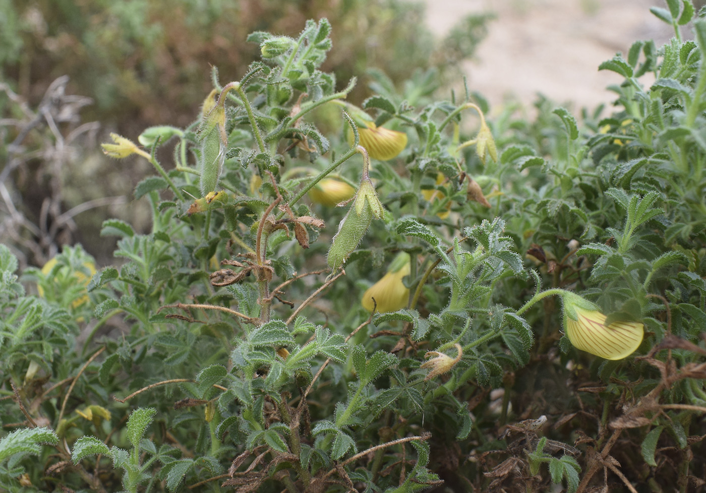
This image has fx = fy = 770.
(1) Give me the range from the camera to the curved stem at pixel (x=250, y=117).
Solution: 14.4 cm
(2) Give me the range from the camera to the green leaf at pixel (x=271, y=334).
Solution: 13.9 cm
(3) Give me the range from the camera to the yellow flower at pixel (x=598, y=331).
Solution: 14.3 cm
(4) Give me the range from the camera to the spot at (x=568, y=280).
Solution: 17.2 cm
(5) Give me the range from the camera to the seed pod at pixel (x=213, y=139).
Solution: 14.8 cm
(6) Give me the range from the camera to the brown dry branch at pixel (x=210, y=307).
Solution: 14.5 cm
